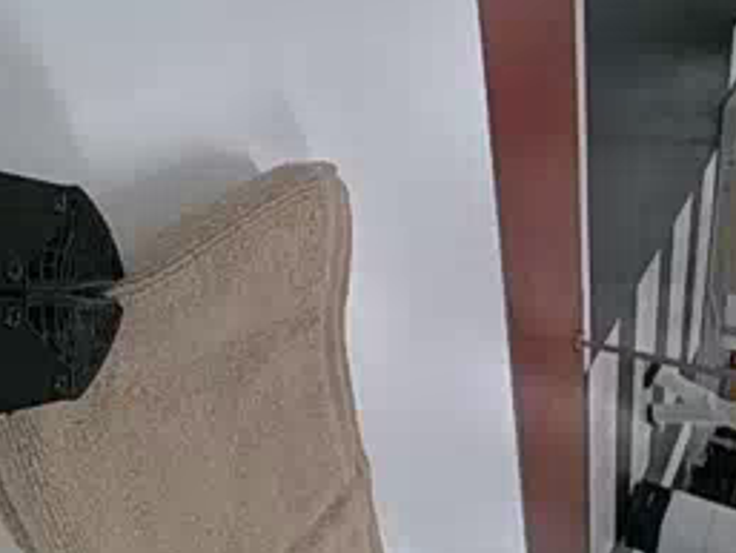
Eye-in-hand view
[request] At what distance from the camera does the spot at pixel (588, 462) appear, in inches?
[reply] 162.6 in
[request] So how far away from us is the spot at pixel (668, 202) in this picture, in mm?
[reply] 4729 mm
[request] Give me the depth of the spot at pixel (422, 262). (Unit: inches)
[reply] 16.5 in
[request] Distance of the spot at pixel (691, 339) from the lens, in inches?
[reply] 246.2 in
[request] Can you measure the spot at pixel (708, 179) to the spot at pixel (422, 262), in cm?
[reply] 615.1 cm
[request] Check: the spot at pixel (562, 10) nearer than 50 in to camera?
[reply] no
